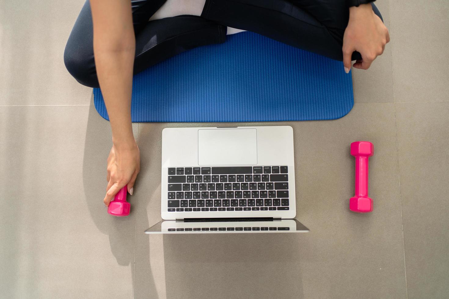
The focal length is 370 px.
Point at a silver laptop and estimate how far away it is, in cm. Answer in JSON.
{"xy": [228, 181], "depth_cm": 84.7}
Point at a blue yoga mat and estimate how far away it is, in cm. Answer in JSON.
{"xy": [240, 85], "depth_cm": 89.4}
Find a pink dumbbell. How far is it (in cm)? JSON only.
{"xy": [361, 177], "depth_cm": 84.2}
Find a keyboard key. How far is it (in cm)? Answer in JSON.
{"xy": [232, 170], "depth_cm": 84.8}
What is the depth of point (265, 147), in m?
0.861
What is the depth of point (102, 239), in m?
0.867
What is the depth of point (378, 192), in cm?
87.2
